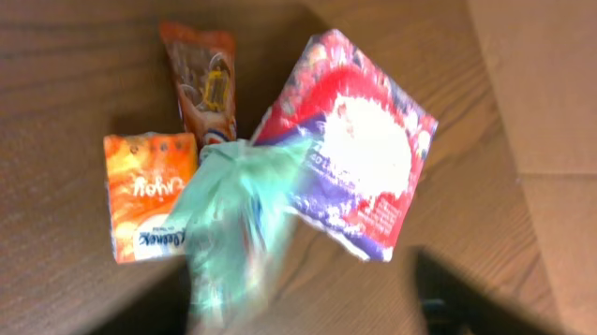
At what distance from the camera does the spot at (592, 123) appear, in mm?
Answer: 323
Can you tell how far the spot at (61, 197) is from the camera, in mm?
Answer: 183
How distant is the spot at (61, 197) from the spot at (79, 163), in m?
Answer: 0.023
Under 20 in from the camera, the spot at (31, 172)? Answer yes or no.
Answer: Yes
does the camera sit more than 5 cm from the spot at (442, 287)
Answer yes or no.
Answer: Yes
